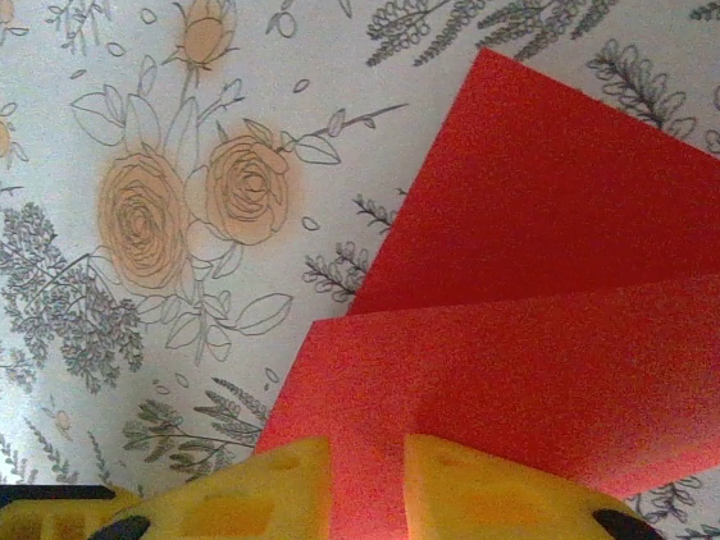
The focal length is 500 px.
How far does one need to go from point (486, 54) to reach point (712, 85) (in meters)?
0.035

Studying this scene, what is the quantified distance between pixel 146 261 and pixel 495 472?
112 mm

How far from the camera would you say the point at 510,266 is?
0.259 ft

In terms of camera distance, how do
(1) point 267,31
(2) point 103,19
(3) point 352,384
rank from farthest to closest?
(2) point 103,19 > (1) point 267,31 > (3) point 352,384

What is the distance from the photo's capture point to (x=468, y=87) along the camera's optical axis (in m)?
0.086

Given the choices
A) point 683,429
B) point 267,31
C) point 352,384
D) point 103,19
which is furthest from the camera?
point 103,19

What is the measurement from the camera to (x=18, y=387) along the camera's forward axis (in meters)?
0.195

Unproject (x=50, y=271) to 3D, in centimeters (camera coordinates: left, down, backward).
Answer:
(10.6, 0.1, -17.0)

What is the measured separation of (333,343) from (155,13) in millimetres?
99

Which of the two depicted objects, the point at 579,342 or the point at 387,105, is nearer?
the point at 579,342

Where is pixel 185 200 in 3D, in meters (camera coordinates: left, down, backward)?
(0.046, -0.018, -0.132)

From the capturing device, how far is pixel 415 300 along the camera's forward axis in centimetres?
8.9

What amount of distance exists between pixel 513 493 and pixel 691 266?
0.040 meters

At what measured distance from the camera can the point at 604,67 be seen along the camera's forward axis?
0.079 metres

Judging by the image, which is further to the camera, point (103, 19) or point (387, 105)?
point (103, 19)

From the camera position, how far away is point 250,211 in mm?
121

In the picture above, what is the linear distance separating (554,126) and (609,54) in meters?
0.016

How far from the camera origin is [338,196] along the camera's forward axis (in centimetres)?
10.8

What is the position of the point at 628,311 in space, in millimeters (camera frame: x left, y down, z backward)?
(-37, 6, -68)

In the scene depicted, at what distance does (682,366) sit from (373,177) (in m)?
0.063

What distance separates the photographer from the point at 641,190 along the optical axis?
0.071 metres

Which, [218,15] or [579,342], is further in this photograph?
[218,15]

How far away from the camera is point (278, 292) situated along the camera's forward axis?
0.121 metres
